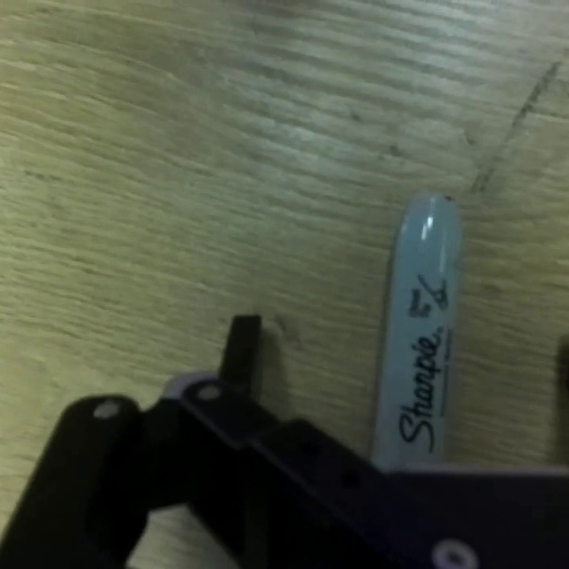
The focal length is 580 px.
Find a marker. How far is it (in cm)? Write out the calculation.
Location: (408, 439)
Edges: (384, 330), (453, 336)
Size in the image = sqrt((453 - 384)**2 + (336 - 330)**2) = 69 px
True size ~ 1.9 cm
Distance = focal length * true size / size in the image = 580 * 1.9 / 69 = 16.0 cm
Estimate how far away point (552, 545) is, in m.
0.081
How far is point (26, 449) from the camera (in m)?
0.183
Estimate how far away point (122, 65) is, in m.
0.179
